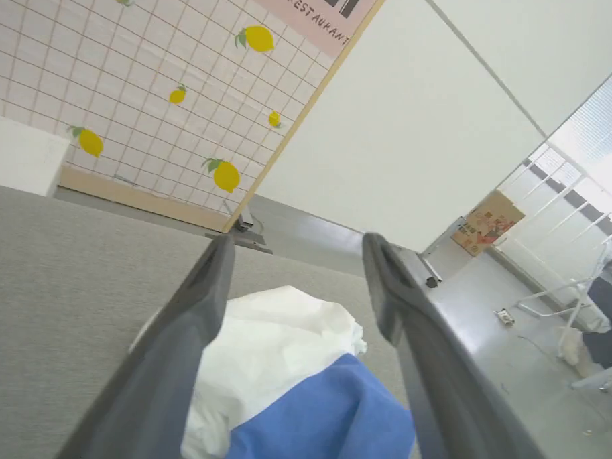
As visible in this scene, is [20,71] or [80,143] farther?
[80,143]

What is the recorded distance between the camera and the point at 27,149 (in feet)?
2.073

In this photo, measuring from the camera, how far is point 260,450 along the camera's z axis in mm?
213

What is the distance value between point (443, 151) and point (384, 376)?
121.2 centimetres

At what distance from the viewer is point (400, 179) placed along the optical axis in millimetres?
1445

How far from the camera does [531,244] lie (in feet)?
10.826

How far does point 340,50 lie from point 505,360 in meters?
1.875

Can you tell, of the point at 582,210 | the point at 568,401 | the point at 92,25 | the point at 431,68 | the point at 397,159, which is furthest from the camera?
the point at 582,210

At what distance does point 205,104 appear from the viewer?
0.767m

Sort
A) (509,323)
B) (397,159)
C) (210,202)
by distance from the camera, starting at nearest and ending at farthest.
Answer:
(210,202)
(397,159)
(509,323)

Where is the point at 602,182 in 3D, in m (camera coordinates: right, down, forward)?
(2.639, -0.420, 3.009)

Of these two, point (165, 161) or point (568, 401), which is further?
point (568, 401)

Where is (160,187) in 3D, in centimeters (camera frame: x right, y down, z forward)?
(-40.2, -11.6, 88.0)

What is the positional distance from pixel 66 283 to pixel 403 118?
3.959 feet

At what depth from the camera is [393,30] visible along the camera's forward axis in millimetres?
994

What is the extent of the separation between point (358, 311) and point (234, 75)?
0.593 metres

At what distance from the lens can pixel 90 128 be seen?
0.717m

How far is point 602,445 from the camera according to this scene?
1782 mm

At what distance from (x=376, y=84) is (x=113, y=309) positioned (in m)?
1.073

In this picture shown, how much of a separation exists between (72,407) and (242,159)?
76.6 cm

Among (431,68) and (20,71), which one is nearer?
(20,71)

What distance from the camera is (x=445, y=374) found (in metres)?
0.072

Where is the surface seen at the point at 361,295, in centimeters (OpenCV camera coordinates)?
(9.3, 11.1, 57.2)
